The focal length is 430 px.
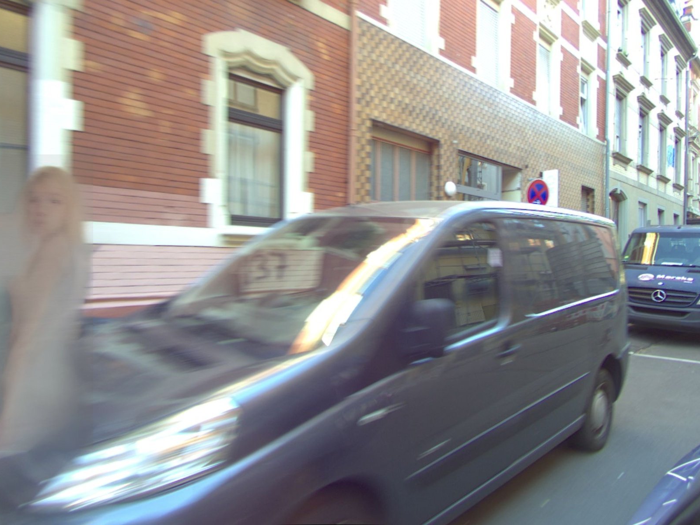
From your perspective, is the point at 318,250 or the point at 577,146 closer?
the point at 318,250

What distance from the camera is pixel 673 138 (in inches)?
830

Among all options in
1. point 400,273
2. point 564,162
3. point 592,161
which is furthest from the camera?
point 592,161

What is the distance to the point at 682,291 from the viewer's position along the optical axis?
8228mm

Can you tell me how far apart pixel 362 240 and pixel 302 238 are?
447mm

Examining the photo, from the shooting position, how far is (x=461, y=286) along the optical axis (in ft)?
9.21

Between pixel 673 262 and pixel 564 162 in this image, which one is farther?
pixel 564 162

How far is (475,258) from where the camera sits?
9.40 ft

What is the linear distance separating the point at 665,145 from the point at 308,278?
80.0 ft

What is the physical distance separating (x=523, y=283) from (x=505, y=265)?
0.20m

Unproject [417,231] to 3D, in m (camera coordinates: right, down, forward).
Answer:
(0.33, -0.15, 2.19)

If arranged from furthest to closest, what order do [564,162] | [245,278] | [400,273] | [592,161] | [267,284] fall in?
[592,161]
[564,162]
[400,273]
[245,278]
[267,284]

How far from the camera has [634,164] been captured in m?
17.2

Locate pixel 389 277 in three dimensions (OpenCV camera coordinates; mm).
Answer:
(289, 107, 3254)

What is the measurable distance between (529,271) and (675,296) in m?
7.36

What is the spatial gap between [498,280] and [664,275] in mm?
7859

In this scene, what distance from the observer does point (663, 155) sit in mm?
19940

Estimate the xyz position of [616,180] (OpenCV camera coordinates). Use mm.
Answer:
(9480, -2803, 15871)

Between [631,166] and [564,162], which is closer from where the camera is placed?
[564,162]

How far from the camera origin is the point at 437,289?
2896 millimetres

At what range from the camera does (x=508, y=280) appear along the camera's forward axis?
8.39ft

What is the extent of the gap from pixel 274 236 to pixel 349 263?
0.94m

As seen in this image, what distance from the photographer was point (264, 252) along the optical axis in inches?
111
